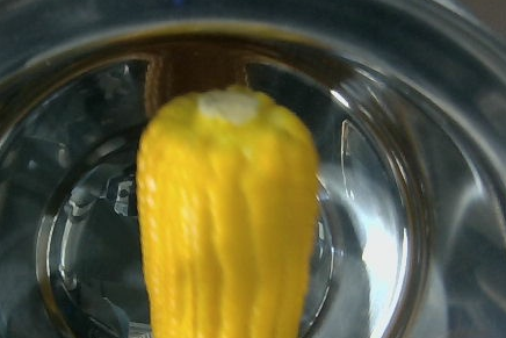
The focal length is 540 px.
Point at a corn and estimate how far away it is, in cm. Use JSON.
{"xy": [228, 159], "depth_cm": 14.4}
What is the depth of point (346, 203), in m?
0.229
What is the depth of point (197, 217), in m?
0.148
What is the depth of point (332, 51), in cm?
13.6
